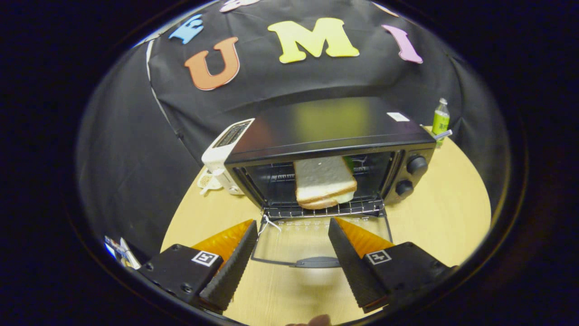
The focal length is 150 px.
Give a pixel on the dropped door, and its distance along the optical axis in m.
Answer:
(316,242), 0.239 m

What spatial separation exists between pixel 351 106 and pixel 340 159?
0.446 feet

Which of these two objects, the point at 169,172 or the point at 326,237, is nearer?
the point at 326,237

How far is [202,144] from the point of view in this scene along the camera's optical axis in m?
0.707

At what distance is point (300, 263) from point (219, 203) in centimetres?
30.3

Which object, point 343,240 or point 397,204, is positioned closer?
point 343,240

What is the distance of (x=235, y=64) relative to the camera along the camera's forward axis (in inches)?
17.78

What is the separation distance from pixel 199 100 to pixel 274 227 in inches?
28.82

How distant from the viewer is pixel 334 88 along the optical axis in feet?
1.702

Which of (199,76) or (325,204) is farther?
(199,76)

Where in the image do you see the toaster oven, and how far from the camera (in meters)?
(332, 149), 0.167 meters

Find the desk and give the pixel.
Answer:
[443, 213]

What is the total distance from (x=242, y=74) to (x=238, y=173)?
0.560 meters

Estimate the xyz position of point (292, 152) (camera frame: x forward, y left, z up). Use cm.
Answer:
(18.0, 0.1, 1.8)

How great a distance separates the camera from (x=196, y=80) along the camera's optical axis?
0.473 metres

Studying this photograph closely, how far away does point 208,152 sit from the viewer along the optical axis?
0.301m

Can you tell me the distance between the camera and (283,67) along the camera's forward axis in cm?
47.4

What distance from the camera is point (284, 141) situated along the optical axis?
203mm

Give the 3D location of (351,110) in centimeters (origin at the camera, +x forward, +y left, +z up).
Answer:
(25.1, -11.4, 12.4)

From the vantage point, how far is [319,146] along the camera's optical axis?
0.176 metres
